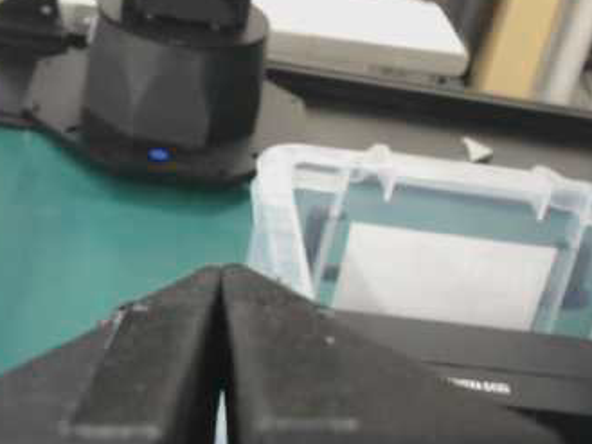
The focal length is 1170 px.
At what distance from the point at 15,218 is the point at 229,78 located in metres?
0.16

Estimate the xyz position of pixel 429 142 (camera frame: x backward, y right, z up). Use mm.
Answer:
(-852, 96, 57)

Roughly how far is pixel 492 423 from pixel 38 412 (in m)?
0.04

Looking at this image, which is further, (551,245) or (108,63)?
(108,63)

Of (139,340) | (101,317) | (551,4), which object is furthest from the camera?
(551,4)

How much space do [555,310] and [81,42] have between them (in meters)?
0.44

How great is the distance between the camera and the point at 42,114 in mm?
732

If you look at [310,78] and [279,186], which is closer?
[279,186]

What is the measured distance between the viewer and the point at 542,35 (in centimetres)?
194.4

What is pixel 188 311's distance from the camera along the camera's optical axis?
0.13m

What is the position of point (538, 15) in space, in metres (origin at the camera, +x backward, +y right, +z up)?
(-1.932, 0.393, 0.335)

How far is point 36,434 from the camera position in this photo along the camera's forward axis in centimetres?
9.3

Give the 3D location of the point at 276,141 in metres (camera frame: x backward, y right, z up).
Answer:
(-0.764, -0.013, 0.053)

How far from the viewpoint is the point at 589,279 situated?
1.718ft

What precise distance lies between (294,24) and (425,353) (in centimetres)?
64.1

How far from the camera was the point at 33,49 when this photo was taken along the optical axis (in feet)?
2.77

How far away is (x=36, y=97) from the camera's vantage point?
75.0 centimetres

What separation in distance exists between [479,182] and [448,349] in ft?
0.24

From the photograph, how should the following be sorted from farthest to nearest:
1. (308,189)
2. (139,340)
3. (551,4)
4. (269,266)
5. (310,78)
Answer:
(551,4)
(310,78)
(308,189)
(269,266)
(139,340)

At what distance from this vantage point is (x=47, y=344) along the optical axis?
0.59 m

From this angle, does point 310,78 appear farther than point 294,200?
Yes

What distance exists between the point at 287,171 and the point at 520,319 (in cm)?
14.3

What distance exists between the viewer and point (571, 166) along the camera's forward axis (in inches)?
34.10
